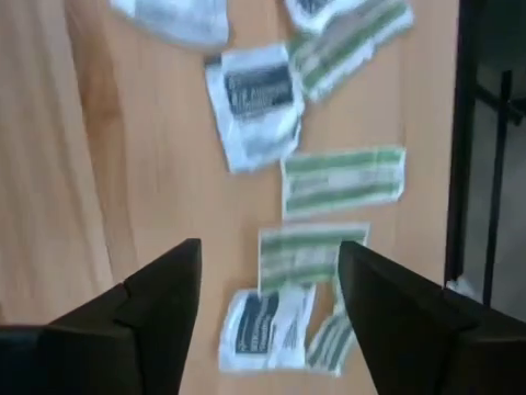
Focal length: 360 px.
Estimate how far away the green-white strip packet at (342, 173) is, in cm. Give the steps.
True size ≈ 3.4 cm
Edge pixels: (341, 152), (346, 209)
Size in pixels = √((346 - 341)² + (209 - 152)²) = 57 px
Distance from the camera = focal length × true size / size in pixels = 360 × 3.4 / 57 = 21.5 cm
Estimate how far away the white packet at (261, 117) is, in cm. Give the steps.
True size ≈ 5.4 cm
Edge pixels: (244, 50), (272, 161)
Size in pixels = √((272 - 244)² + (161 - 50)²) = 114 px
Distance from the camera = focal length × true size / size in pixels = 360 × 5.4 / 114 = 17.1 cm
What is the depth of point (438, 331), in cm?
6.2
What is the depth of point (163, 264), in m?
0.087
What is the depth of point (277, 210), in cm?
19.2
